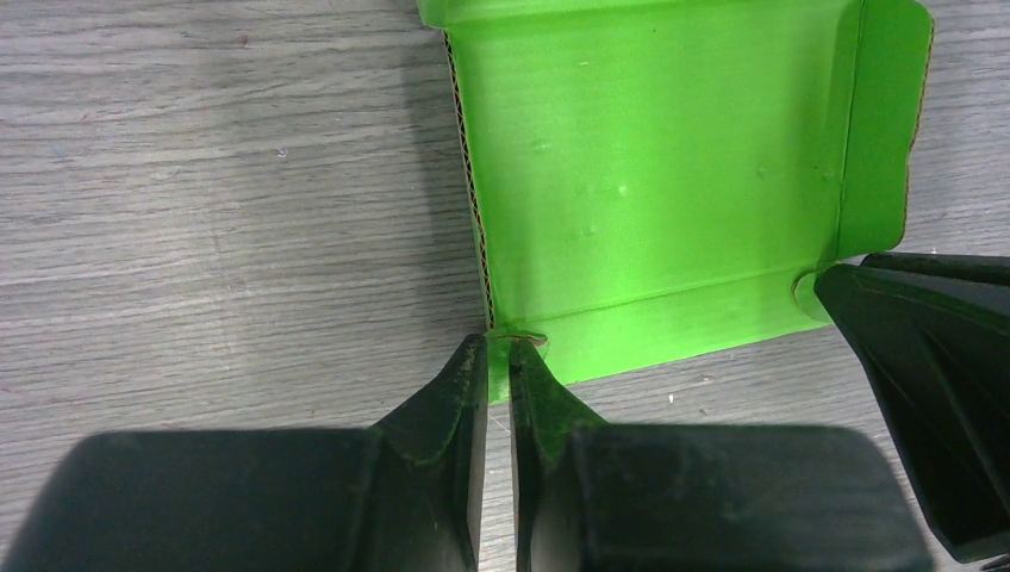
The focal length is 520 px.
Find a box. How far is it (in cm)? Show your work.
Position in the image: (689, 128)
Edges: (471, 191), (905, 191)
Size in the image = 905 - 471 = 434 px
Actual size ≈ 12.0 cm
Distance from the camera = focal length × actual size / size in the image = 520 × 12.0 / 434 = 14.4 cm
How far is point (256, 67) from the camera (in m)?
0.117
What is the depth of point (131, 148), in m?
0.117
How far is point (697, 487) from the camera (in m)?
0.031
